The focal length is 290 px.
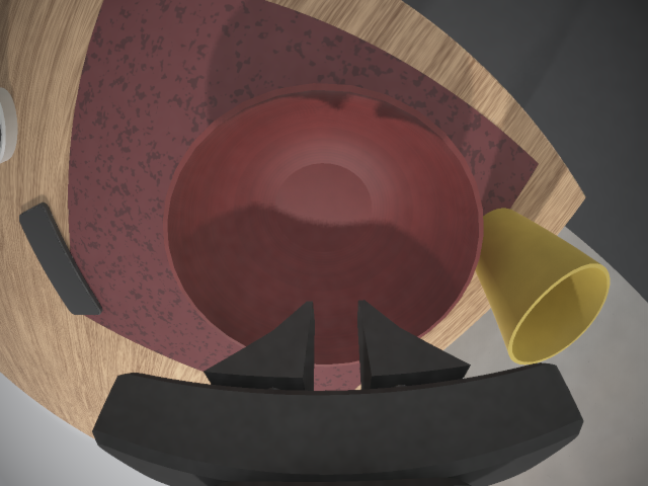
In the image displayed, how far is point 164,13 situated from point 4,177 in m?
0.298

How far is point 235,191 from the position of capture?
19.5 centimetres

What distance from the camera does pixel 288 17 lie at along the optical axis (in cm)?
15.2

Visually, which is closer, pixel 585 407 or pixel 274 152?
pixel 274 152

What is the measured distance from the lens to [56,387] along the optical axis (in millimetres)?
463

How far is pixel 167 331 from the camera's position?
0.989 feet

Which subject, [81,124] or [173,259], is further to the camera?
[81,124]

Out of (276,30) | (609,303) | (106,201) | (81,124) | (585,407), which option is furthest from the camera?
(609,303)

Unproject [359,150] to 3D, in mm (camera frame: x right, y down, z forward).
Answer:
(25, -63, 191)

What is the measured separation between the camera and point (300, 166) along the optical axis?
20.3 cm

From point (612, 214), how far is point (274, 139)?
1656mm

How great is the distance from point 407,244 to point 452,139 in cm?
8.8

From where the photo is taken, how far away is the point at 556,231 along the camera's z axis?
23.4 centimetres

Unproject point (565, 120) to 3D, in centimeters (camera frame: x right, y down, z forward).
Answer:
(90.6, -45.8, 75.4)

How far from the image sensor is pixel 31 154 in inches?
7.36

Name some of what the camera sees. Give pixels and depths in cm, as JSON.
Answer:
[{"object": "phone", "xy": [58, 260], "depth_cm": 24.3}, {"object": "bowl", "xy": [322, 217], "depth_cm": 22.4}, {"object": "cup", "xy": [529, 275], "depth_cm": 14.6}]

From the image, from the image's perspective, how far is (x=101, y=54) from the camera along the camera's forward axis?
0.496ft

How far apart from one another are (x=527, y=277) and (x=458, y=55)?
0.160m
